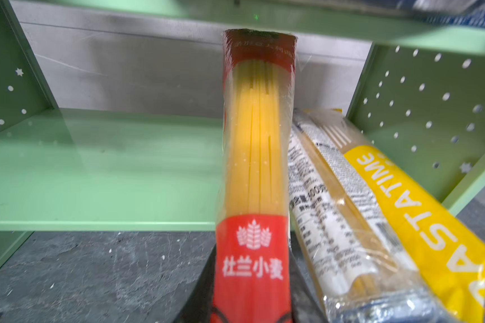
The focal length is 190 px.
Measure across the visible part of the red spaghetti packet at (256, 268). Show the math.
True size ≈ 2.1 cm
Edge pixels: (215, 268), (288, 268)
Apparent size = 288 - 215 = 73 px
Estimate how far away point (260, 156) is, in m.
0.075
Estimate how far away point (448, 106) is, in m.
0.190
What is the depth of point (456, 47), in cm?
10.1
